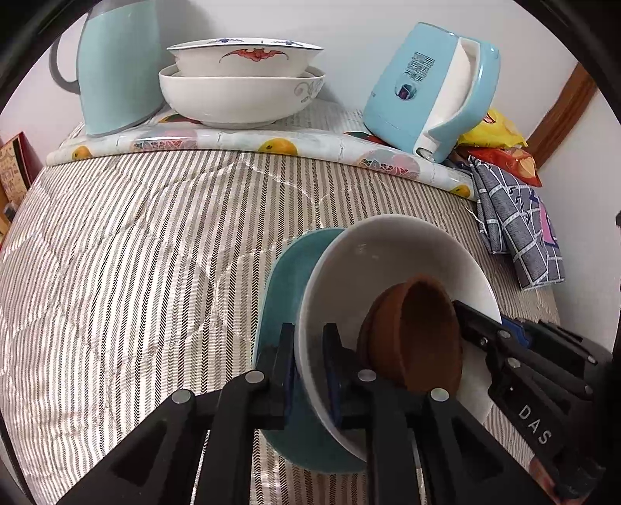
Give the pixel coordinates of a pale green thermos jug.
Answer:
(120, 66)

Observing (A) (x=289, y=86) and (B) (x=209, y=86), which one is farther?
(A) (x=289, y=86)

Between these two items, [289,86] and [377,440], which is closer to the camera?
[377,440]

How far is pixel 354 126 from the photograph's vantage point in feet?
0.969

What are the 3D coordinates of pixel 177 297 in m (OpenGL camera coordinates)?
(-0.087, -0.019, -0.143)

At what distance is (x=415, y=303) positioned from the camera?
11.8cm

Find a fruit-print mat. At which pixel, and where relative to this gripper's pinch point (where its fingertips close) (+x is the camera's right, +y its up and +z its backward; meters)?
(272, 146), offset (-0.033, 0.155, -0.078)

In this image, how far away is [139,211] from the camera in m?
0.164

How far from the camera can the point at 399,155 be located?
232 millimetres

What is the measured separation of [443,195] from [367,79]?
0.235 m

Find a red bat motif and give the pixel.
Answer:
(257, 54)

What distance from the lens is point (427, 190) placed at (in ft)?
0.864

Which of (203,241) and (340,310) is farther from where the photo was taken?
(203,241)

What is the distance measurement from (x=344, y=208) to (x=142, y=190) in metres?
0.190

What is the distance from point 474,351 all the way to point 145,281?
220mm

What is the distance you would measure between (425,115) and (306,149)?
0.519 feet

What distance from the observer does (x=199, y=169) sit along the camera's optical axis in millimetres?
196

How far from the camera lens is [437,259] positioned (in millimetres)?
126

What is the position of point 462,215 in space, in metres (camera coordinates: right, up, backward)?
(0.209, 0.074, -0.263)

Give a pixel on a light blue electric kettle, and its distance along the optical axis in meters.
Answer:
(427,93), 0.196 meters

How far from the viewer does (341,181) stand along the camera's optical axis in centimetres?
22.8
